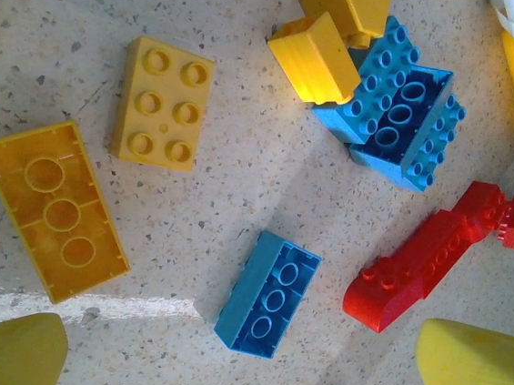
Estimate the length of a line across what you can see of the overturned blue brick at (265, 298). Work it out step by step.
Physical size: about 3.7 cm
Endpoints: (235, 283), (294, 312)
Apparent size = sqrt((294 - 235)^2 + (312 - 283)^2) = 66 px
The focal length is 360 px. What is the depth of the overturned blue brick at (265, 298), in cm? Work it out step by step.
Distance = focal length * physical size / apparent size = 360 * 3.7 / 66 = 20.2 cm
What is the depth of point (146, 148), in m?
0.143
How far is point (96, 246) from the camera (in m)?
0.141
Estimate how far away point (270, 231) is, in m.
0.207
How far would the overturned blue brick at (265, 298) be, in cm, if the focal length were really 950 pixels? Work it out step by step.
Distance = focal length * physical size / apparent size = 950 * 3.7 / 66 = 53.3 cm
